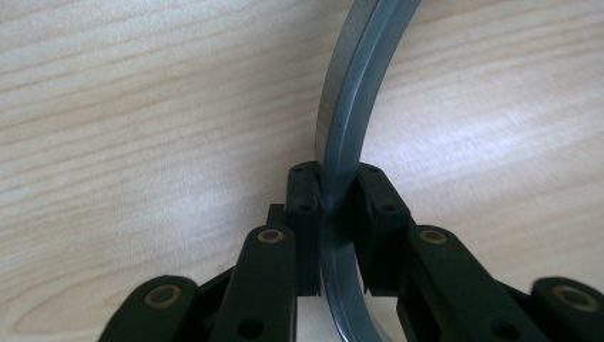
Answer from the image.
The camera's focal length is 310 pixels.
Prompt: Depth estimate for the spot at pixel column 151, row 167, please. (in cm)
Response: 11.8

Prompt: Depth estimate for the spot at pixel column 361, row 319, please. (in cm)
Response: 10.0

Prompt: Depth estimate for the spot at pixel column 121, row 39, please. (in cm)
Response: 10.5

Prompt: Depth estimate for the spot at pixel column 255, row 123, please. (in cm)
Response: 11.8

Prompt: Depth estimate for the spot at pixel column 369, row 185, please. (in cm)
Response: 8.7

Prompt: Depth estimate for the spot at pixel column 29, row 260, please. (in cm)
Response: 12.3

